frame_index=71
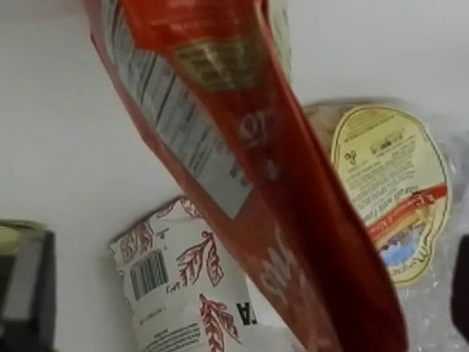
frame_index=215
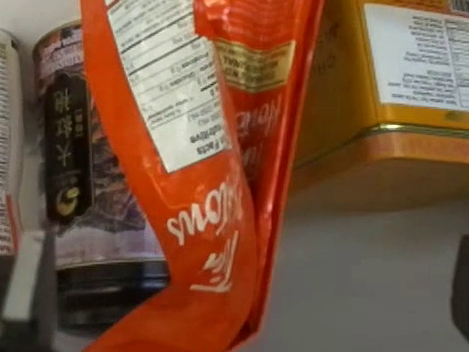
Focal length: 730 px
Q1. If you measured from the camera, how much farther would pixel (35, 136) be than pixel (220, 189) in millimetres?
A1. 163 mm

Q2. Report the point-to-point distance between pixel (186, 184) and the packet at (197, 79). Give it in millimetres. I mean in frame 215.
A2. 37 mm

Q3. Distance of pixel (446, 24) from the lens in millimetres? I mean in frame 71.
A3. 390 mm

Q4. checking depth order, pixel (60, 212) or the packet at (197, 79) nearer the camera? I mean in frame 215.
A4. The packet at (197, 79)

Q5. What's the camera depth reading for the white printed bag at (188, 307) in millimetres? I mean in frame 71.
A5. 451 mm

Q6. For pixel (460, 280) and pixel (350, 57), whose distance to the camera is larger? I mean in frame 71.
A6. Pixel (350, 57)

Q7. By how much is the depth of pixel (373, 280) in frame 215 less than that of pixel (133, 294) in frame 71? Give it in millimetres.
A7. 94 mm

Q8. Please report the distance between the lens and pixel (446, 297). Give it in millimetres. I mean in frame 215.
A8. 384 mm

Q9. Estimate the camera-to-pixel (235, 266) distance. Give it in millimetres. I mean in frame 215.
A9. 239 mm

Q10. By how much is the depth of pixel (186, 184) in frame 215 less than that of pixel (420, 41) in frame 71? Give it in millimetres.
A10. 148 mm

